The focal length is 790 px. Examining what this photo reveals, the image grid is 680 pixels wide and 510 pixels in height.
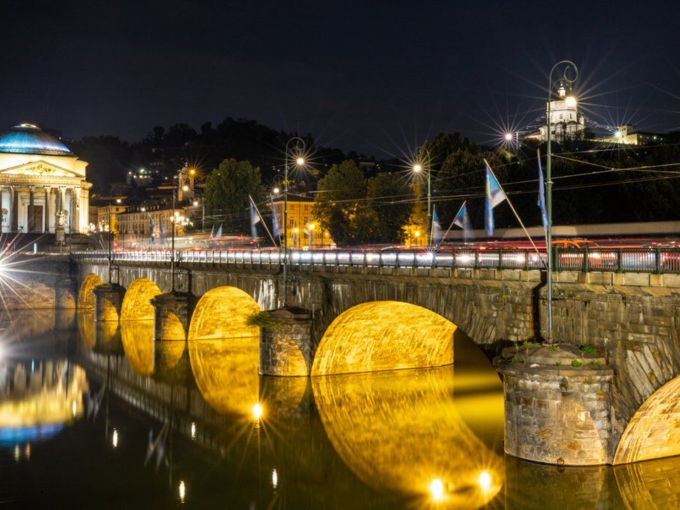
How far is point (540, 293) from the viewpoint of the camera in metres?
20.5

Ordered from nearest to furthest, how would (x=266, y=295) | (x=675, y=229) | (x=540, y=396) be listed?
1. (x=540, y=396)
2. (x=266, y=295)
3. (x=675, y=229)

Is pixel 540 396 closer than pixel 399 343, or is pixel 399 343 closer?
pixel 540 396

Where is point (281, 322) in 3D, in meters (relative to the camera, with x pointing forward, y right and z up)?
(32.72, -2.40, -2.79)

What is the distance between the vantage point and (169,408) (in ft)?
103

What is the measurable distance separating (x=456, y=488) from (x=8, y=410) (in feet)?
62.4

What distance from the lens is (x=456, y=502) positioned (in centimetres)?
1970

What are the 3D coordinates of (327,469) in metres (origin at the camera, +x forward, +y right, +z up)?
(23.00, -0.37, -6.24)

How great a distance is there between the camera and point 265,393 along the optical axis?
105 feet

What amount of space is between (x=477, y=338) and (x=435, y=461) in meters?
3.89

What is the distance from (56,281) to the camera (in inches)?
3115

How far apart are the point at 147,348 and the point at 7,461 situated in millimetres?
23750

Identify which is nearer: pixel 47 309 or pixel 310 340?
pixel 310 340

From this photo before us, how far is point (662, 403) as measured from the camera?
1825cm

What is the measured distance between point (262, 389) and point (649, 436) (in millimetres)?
17339

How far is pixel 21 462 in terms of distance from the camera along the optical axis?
919 inches

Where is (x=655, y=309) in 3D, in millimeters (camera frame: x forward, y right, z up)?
(17371, 6988, -1202)

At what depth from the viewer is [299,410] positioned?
1148 inches

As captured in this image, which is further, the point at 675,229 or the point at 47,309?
the point at 47,309

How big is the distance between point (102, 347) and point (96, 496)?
30436mm

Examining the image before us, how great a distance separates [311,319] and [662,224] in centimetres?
2794

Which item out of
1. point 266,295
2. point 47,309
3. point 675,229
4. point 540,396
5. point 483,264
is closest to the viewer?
point 540,396

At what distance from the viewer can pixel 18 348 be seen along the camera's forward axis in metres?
49.1
